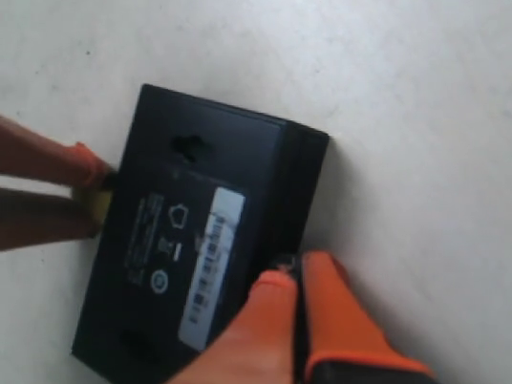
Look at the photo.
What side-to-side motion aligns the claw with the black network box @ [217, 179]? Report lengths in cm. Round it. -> It comes to 2 centimeters to the left.
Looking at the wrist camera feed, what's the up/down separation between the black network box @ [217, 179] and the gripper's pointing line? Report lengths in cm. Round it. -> Shift 3 centimeters up to line up.
